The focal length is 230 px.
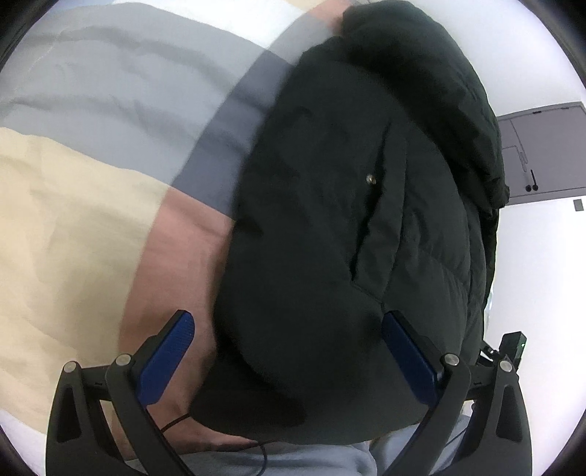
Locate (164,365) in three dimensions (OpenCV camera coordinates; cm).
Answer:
(-5.0, 4.8, 7.0)

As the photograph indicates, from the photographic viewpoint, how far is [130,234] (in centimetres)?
9.7

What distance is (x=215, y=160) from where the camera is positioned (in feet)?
0.399

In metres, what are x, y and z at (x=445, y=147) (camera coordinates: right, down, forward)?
(0.189, -0.120, 0.206)

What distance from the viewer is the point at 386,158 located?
0.498ft

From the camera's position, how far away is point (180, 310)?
3.66 inches

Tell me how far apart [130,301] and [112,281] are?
0.015 m

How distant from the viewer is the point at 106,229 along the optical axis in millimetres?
89

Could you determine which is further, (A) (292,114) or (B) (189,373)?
(A) (292,114)

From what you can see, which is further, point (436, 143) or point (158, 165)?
point (436, 143)

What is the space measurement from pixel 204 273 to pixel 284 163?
0.250ft

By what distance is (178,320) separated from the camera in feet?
0.288

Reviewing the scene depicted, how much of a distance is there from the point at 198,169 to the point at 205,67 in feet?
0.286

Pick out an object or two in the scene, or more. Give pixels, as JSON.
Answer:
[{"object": "colour-block bedspread", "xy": [91, 110]}]

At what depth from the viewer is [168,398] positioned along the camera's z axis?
0.091 metres

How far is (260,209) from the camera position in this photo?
0.385 feet

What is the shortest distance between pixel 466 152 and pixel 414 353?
0.257 metres

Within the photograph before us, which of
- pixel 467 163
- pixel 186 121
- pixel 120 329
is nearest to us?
pixel 120 329
